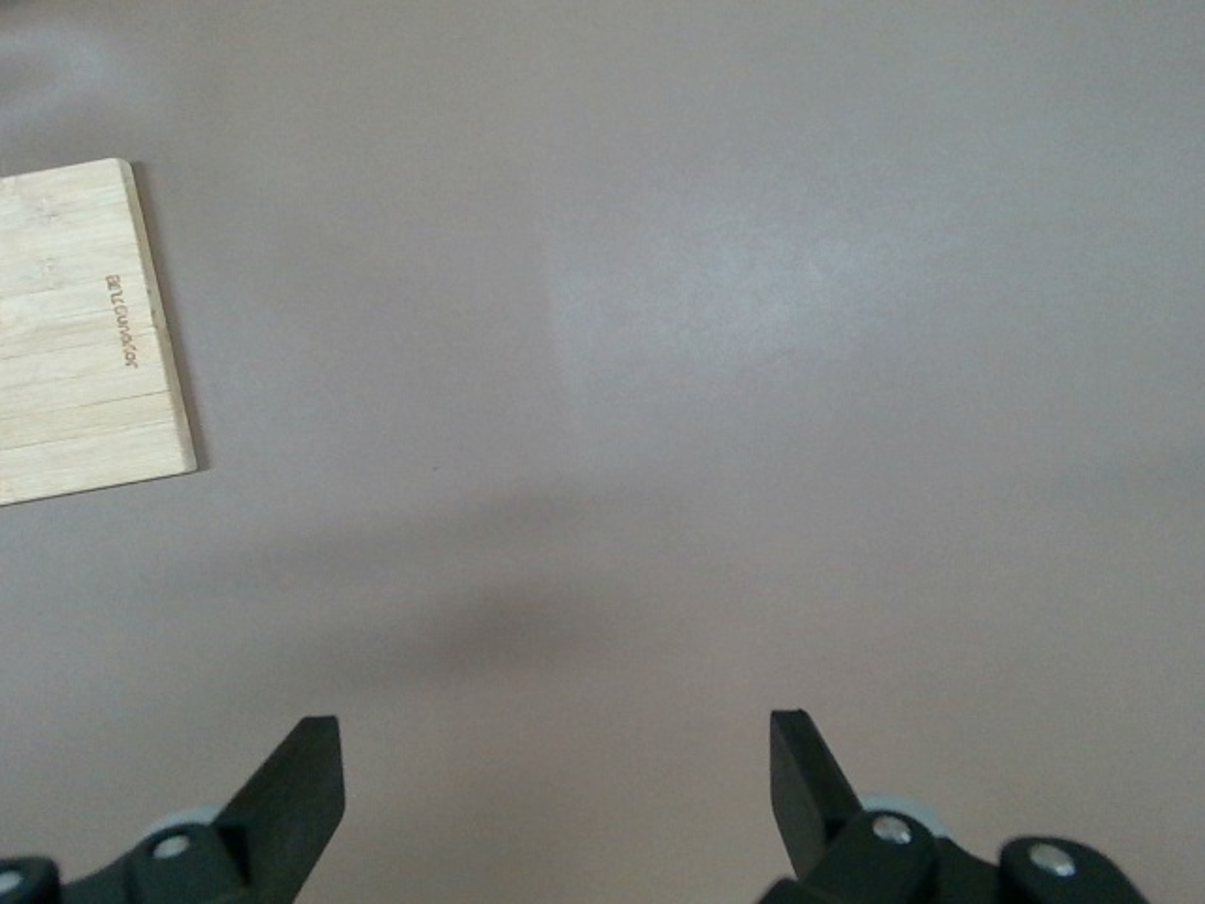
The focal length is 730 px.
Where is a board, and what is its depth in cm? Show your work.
Location: (95, 419)
Endpoints: (42, 172), (99, 486)
Size in pixels = √((99 − 42)² + (486 − 172)²) = 319 px
Real size ≈ 23.2 cm
Depth = focal length × real size ÷ size in pixels = 730 × 23.2 ÷ 319 = 53.1 cm
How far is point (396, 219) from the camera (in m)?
0.54
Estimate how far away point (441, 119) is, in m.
0.54
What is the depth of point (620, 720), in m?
0.58
